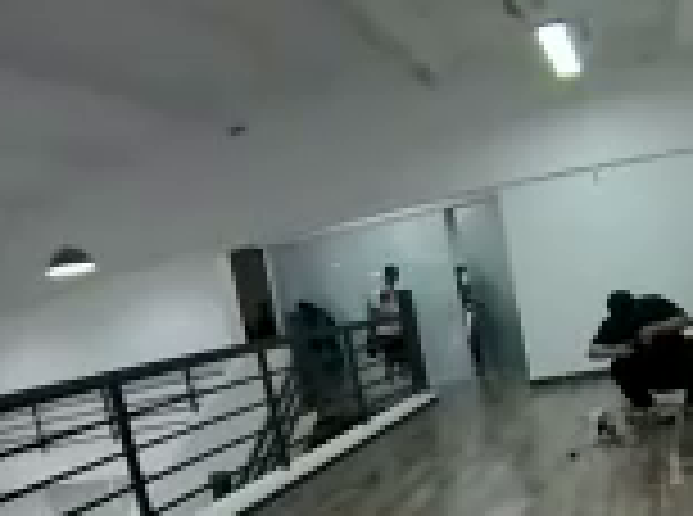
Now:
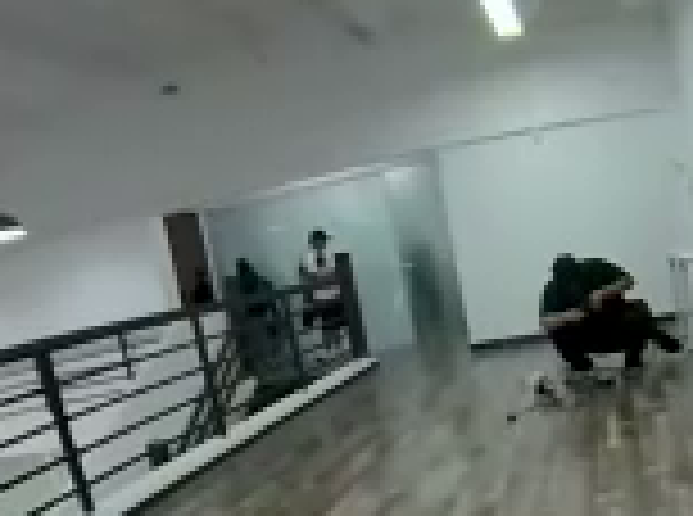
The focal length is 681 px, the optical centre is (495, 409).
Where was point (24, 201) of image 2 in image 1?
[94, 236]
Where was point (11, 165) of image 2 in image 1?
[83, 200]
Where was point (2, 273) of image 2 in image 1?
[71, 305]
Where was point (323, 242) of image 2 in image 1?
[392, 278]
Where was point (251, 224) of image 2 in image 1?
[314, 260]
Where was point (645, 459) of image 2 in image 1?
out of view
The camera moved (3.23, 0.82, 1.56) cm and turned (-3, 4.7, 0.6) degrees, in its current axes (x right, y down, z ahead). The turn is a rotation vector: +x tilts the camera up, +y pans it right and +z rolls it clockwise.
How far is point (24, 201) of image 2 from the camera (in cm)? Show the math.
Same point in image 1: (94, 236)
Lens distortion: too large to triangulate
Depth: about 471.0 cm
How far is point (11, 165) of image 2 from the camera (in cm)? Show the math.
Same point in image 1: (83, 200)
Lens distortion: too large to triangulate
Depth: about 469.8 cm
